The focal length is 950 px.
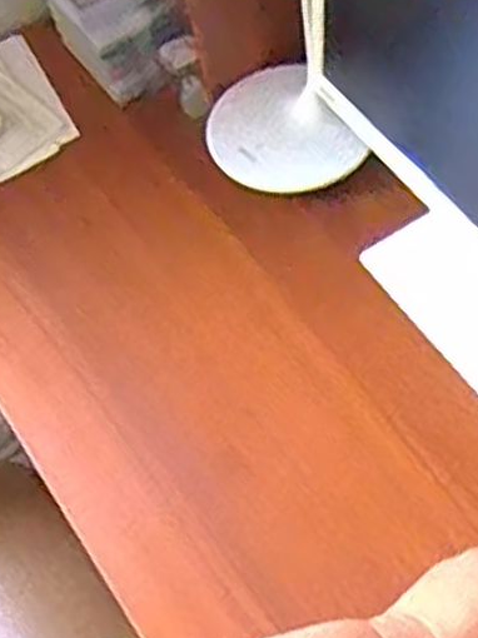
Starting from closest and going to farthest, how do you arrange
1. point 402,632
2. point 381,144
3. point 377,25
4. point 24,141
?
point 402,632 → point 377,25 → point 381,144 → point 24,141

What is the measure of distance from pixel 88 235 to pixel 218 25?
0.245 metres

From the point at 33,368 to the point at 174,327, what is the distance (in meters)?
0.140

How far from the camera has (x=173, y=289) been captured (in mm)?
906

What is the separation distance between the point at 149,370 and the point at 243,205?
0.179 metres

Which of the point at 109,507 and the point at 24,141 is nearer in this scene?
the point at 109,507

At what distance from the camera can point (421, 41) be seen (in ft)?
2.602

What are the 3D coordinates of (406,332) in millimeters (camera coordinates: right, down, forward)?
(144, 11, 819)

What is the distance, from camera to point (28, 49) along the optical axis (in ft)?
3.414

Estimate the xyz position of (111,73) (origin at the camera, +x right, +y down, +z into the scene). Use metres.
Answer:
(-0.133, -0.256, 0.981)

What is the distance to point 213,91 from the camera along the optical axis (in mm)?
970

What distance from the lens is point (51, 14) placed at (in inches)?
40.30

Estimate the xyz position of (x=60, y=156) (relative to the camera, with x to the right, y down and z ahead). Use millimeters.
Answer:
(-184, -169, 997)

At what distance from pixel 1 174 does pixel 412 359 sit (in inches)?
18.41

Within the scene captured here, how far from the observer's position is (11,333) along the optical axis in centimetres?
93.8

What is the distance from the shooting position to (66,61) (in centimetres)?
101.0

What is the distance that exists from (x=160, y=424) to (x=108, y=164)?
286mm

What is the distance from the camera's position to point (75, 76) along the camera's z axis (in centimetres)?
100.3

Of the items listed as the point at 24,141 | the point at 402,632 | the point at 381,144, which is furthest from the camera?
the point at 24,141

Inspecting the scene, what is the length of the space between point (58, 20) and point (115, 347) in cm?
37.1

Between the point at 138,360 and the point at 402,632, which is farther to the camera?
the point at 138,360

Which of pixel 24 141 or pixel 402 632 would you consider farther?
pixel 24 141

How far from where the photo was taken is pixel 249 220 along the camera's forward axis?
0.910 metres
